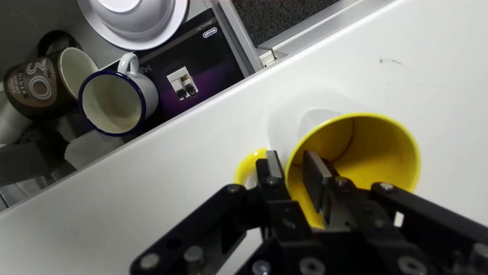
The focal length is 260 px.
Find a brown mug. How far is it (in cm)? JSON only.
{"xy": [43, 81], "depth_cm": 34.5}
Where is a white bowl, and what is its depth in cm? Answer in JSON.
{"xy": [136, 18], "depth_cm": 36.4}
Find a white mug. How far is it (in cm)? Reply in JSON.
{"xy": [119, 97], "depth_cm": 43.2}
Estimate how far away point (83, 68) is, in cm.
39.5
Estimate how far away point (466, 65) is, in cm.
22.7
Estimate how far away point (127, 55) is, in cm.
35.9
